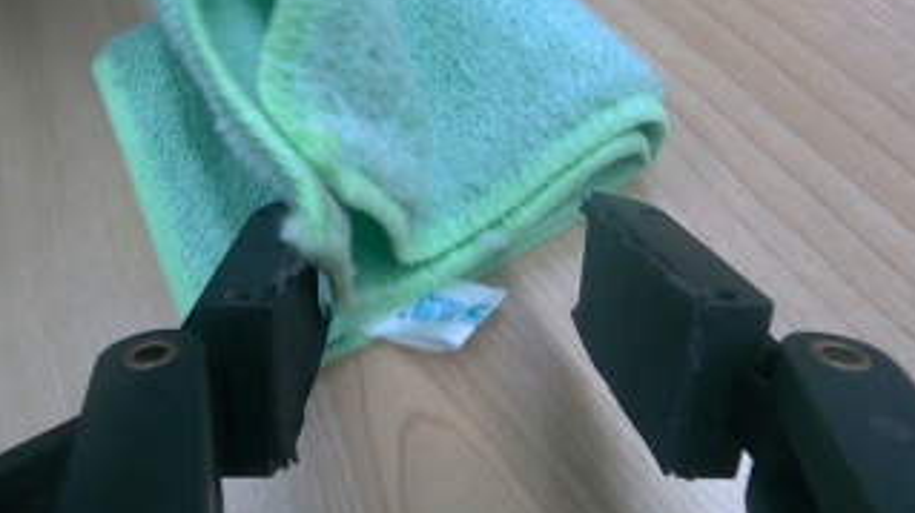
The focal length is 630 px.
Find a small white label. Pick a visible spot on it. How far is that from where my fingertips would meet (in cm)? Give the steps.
Where the fingertips would meet: pixel (447, 242), depth ≈ 11.2 cm
Small white label: pixel (440, 319), depth ≈ 13.9 cm
Forward = object depth − fingertip depth = 13.9 − 11.2 = 2.7 cm
Right of the fingertips ≈ 0.1 cm
Down from the fingertips ≈ 1.9 cm
Total distance = √(forward² + right² + down²) = √(2.7² + 0.1² + 1.9²) = 3.3 cm
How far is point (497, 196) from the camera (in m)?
0.136
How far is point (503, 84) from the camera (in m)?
0.145
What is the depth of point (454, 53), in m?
0.154
